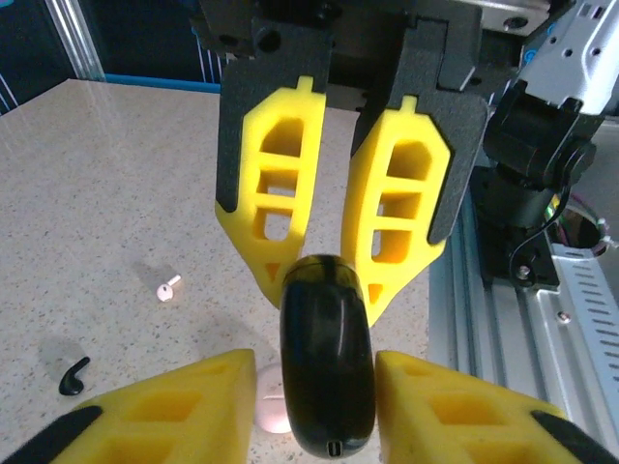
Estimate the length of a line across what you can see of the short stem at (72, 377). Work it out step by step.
Real size ≈ 2.4 cm
Edges: (69, 395), (76, 362)
Apparent size = √((76 − 69)² + (395 − 362)²) = 34 px
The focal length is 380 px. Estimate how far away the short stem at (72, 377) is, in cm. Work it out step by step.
Distance = focal length × real size ÷ apparent size = 380 × 2.4 ÷ 34 = 26.8 cm
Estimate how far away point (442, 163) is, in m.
0.096
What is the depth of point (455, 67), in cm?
8.9
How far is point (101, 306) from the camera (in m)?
0.346
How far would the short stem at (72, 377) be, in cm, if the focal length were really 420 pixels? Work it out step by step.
Distance = focal length × real size ÷ apparent size = 420 × 2.4 ÷ 34 = 29.6 cm
